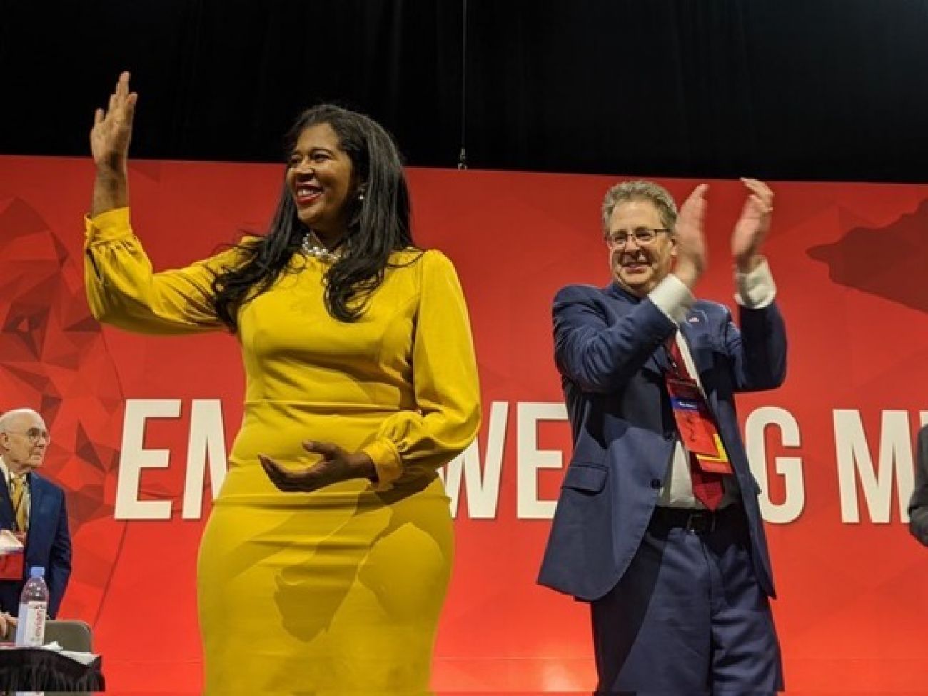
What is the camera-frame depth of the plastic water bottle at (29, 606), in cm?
267.8
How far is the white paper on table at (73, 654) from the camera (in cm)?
212.7
